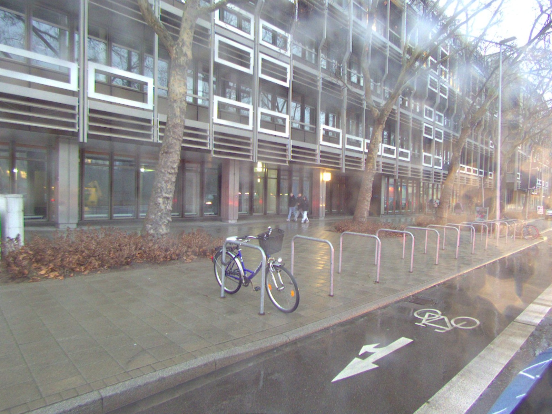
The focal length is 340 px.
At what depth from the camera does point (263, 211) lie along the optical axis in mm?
22493

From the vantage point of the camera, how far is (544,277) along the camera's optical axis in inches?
293

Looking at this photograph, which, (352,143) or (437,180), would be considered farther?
(437,180)

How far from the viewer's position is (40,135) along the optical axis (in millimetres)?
11161

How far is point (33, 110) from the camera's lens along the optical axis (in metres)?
10.4

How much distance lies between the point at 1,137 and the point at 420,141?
31.8 m

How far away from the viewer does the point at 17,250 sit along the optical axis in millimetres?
5716

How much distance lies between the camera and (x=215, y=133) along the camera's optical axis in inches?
566

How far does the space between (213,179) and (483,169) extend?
120 ft

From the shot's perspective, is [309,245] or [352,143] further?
[352,143]

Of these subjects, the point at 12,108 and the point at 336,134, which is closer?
the point at 12,108

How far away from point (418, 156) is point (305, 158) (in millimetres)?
17323

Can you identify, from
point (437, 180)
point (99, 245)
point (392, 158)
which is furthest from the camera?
point (437, 180)

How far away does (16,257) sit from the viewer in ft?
19.0

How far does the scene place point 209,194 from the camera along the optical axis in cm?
2314

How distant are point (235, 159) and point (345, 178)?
14.8 meters

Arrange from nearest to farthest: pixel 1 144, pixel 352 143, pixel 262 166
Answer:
pixel 1 144 → pixel 262 166 → pixel 352 143

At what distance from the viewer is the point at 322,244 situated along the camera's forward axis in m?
11.0

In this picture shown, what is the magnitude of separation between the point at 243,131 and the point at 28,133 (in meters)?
8.15

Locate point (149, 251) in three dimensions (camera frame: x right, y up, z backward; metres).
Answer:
(-2.62, -0.88, -6.95)

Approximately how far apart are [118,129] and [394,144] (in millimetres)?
20196

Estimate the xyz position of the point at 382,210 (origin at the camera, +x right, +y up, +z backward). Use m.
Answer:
(8.29, -0.23, -27.43)

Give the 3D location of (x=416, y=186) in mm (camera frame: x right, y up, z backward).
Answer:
(13284, 1847, -33232)
